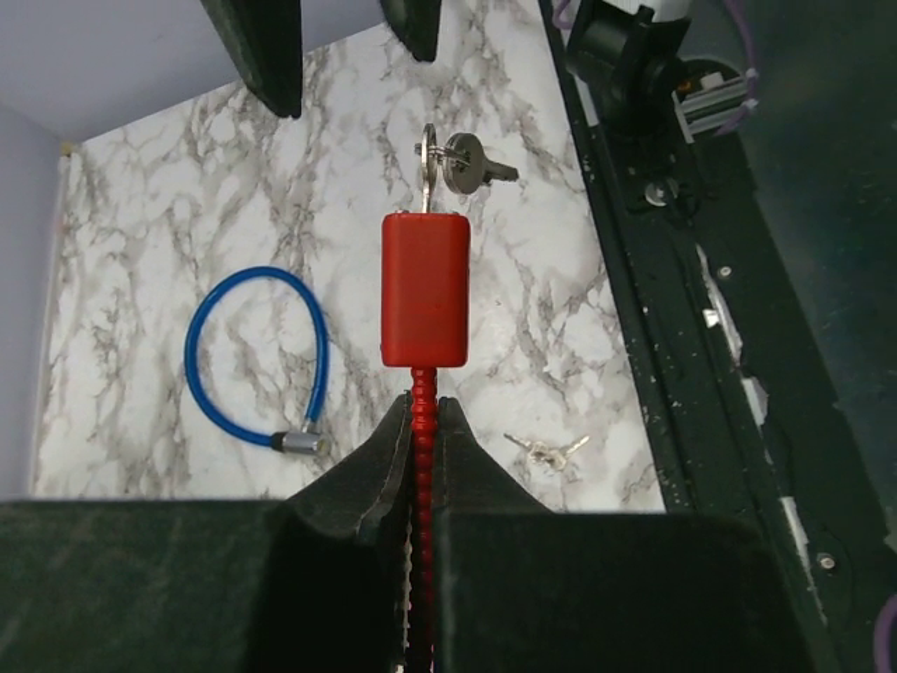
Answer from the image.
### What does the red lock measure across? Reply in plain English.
The span of the red lock from edge to edge is 0.017 m.

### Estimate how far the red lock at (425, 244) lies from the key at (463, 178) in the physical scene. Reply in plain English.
The estimated distance from the red lock at (425, 244) to the key at (463, 178) is 0.029 m.

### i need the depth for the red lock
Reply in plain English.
The distance between the lens and the red lock is 0.107 m.

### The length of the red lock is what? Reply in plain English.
In real life, the red lock is about 0.030 m long.

